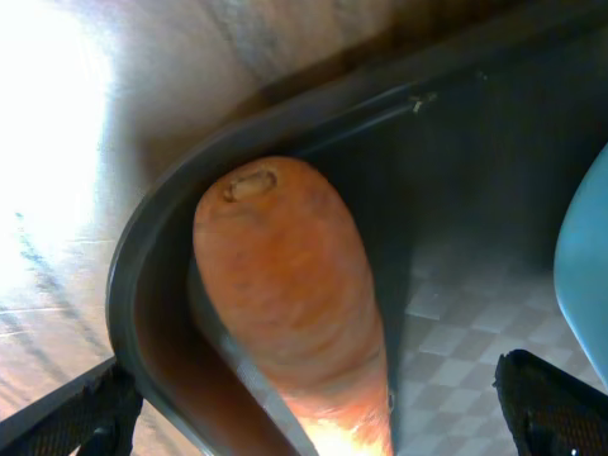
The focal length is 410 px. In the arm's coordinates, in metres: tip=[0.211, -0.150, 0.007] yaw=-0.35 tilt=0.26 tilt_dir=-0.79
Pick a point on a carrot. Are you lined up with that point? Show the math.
Carrot: at (286, 298)
Going straight down, the gripper lands at: (302, 320)
Error right in the picture ≈ -0.007 m
Error up in the picture ≈ 0.027 m
Picture right, in the arm's axes = (cos(yaw), sin(yaw)) = (cos(-0.35), sin(-0.35)) = (0.939, -0.343)
Picture up, in the arm's axes = (-sin(yaw), cos(yaw)) = (0.343, 0.939)
Move = error right × picture right + error up × picture up = -0.007 × (0.939, -0.343) + 0.027 × (0.343, 0.939) = (0.003, 0.028) m
New position = tip + move = (0.211, -0.150) + (0.003, 0.028) = (0.214, -0.122) m
Length of the move = √(0.003² + 0.028²) = 0.028 m
Lined up (within 0.02 m)? 0.028 ≥ 0.02, so no
